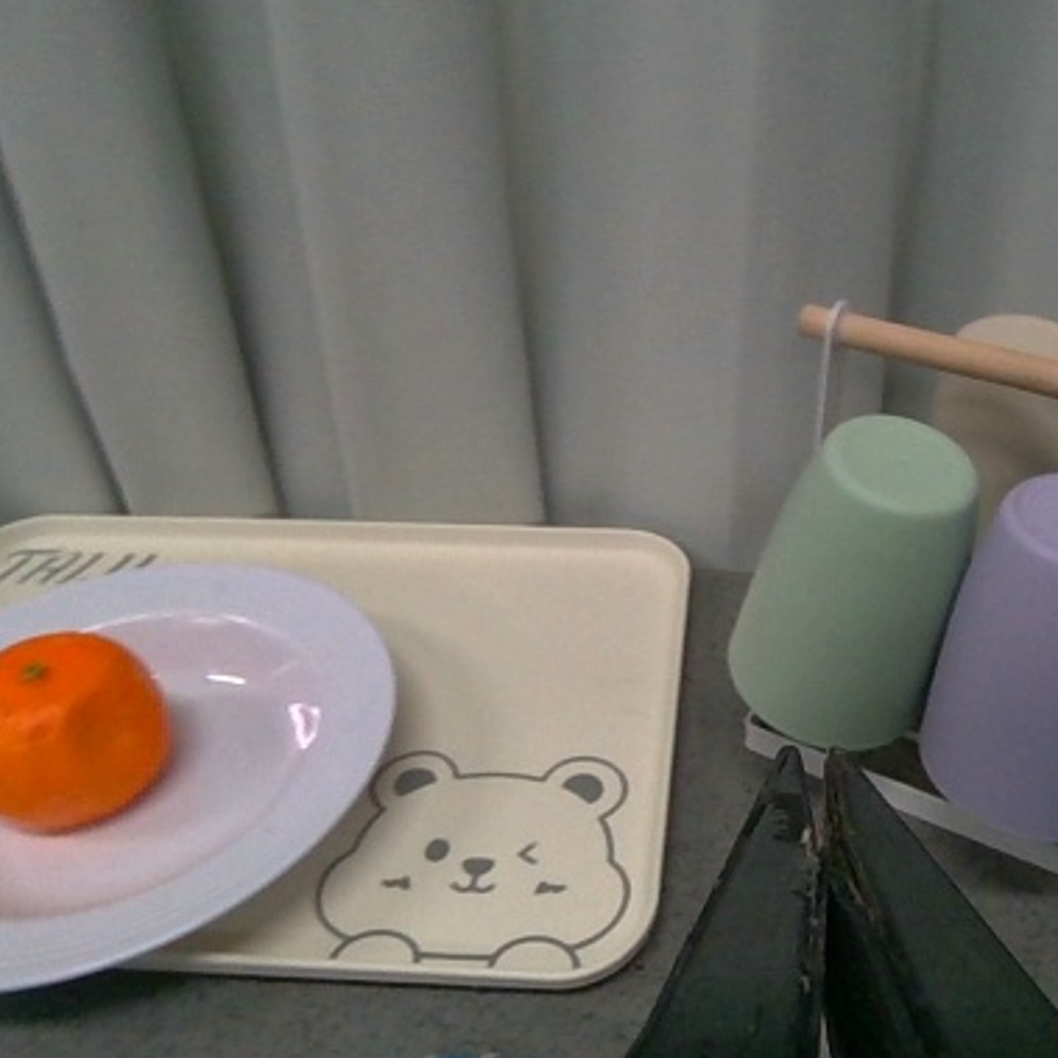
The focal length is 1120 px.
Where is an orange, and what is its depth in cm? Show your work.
Position in the image: (57, 735)
Endpoints: (10, 645), (98, 820)
Apparent size = √((98 - 10)² + (820 - 645)²) = 196 px
Physical size ≈ 7.4 cm
Depth = focal length · physical size / apparent size = 1120 · 7.4 / 196 = 42.3 cm
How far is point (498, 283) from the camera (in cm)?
51.2
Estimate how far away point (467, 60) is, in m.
0.453
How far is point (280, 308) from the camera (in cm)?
54.6
